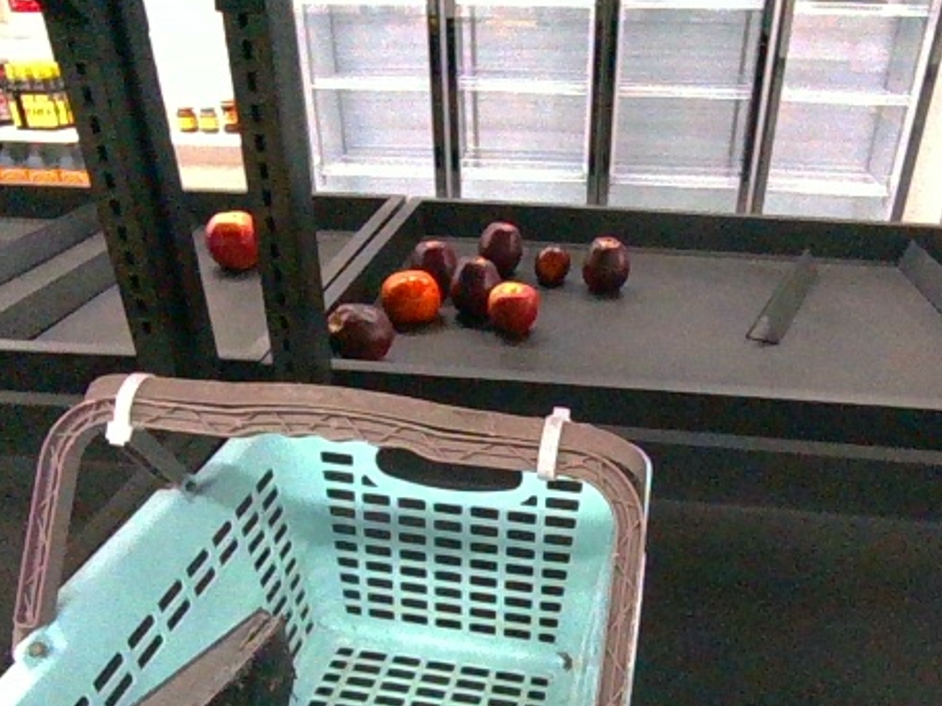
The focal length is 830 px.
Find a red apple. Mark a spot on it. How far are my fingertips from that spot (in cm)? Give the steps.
Where the fingertips would meet: pixel (616, 636), depth ≈ 10.2 cm
Red apple: pixel (515, 304), depth ≈ 117.8 cm
Forward = object depth - fingertip depth = 117.8 - 10.2 = 107.6 cm
Right of the fingertips ≈ -5.0 cm
Down from the fingertips ≈ -24.7 cm
Total distance = √(forward² + right² + down²) = √(107.6² + (-5.0)² + (-24.7)²) = 110.5 cm
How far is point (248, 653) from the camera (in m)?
0.087
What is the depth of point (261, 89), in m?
0.708
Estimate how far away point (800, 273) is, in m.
1.381
